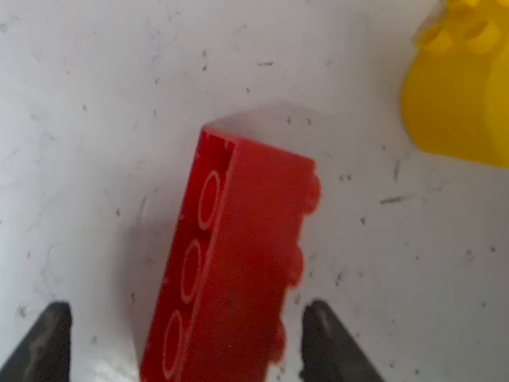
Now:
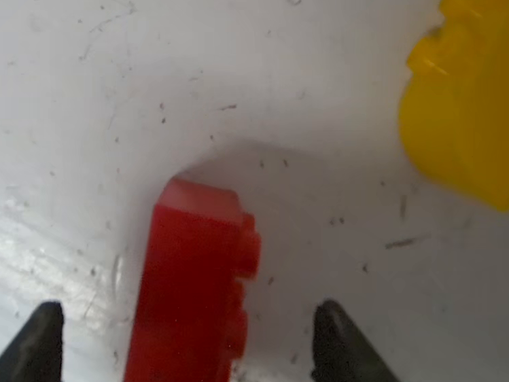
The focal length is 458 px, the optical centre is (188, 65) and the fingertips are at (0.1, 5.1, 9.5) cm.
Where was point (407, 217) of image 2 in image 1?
[398, 178]
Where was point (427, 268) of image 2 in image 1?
[409, 222]
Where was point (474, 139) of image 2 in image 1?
[496, 108]
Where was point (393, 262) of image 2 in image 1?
[385, 216]
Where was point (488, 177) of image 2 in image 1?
[504, 141]
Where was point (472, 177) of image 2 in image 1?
[490, 139]
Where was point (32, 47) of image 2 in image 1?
out of view
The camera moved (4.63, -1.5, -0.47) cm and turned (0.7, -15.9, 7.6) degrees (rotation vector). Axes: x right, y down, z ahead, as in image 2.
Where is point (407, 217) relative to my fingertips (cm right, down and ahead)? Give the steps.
Same point in image 1: (398, 178)
Lens distortion: small
Corrected for the turn = (398, 178) rotated by (-0.7, 15.9, -7.6) degrees = (598, 163)
Parallax in x = 598 - 407 = 191 px
Pixels from centre = 598 - 188 = 410 px
Depth = (focal length * move right - pixels from centre * move ahead) / parallax = (458 * 4.63 - 410 * (-0.47)) / 191 = (2120.54 - (-192.7)) / 191 = 2313.24 / 191 = 12.1 cm
Right of the camera ≈ 5.8 cm
Down from the camera ≈ 3.8 cm
From the fingertips = (right, down, depth) - fingertips = (5.8, 3.8, 12.1) - (0.1, 5.1, 9.5) = (5.7, -1.3, 2.6) cm
Is that point where the fingertips would close? no
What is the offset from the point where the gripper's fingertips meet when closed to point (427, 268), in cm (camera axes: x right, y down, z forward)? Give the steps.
Same point in image 1: (409, 222)
Lens distortion: small
Corrected for the turn = (409, 222) rotated by (-0.7, 15.9, -7.6) degrees = (623, 216)
Parallax in x = 623 - 427 = 196 px
Pixels from centre = 623 - 188 = 435 px
Depth = (focal length * move right - pixels from centre * move ahead) / parallax = (458 * 4.63 - 435 * (-0.47)) / 196 = (2120.54 - (-204.45)) / 196 = 2324.99 / 196 = 11.9 cm
Right of the camera ≈ 6.2 cm
Down from the camera ≈ 4.9 cm
From the fingertips = (right, down, depth) - fingertips = (6.2, 4.9, 11.9) - (0.1, 5.1, 9.5) = (6.1, -0.2, 2.4) cm
Is that point where the fingertips would close? no
